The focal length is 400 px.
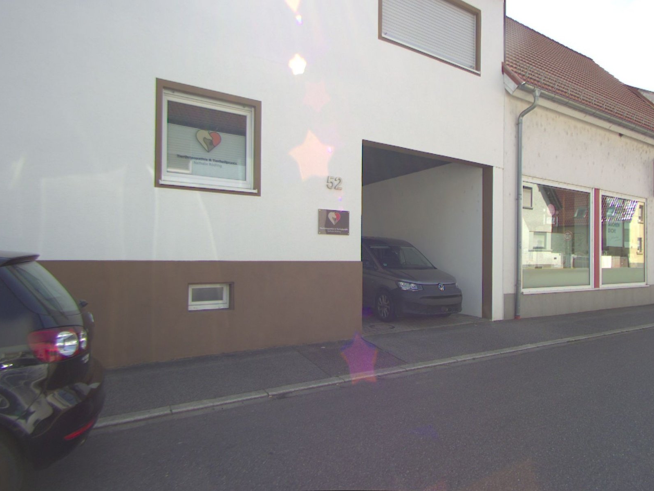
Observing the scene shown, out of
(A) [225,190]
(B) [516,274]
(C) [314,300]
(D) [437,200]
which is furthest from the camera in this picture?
(D) [437,200]

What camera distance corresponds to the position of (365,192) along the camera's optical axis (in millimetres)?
13393

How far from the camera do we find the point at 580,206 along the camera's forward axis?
11278 mm

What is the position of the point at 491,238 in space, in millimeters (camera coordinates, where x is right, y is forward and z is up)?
(3736, 8941, 155)

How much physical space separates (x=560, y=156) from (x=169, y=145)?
9.52 meters

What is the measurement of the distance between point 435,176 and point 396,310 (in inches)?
158

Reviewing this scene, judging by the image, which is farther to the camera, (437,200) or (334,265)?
(437,200)

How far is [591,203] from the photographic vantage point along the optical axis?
11044 mm

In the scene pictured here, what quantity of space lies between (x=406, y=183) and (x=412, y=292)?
449 cm

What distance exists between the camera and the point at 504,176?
915cm

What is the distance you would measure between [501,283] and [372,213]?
199 inches

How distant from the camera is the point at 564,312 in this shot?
9.70m

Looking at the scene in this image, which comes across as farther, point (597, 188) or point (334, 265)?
point (597, 188)

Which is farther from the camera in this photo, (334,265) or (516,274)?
(516,274)

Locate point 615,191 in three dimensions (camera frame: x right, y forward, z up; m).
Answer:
(8.83, 11.81, 1.58)

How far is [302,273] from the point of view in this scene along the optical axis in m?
6.54

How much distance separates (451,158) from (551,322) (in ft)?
13.5

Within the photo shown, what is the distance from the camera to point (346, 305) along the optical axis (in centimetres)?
692

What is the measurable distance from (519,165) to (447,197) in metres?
1.83

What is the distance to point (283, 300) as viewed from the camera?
250 inches

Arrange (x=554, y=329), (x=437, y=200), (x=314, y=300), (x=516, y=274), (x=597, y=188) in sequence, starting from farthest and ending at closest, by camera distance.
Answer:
(x=597, y=188) > (x=437, y=200) > (x=516, y=274) > (x=554, y=329) > (x=314, y=300)

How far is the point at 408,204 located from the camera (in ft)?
37.5

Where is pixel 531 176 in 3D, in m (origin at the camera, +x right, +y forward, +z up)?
(5.08, 9.74, 1.64)
